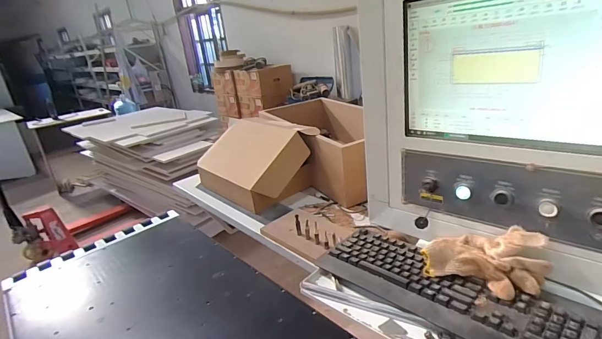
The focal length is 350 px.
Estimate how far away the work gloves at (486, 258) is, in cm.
60.4
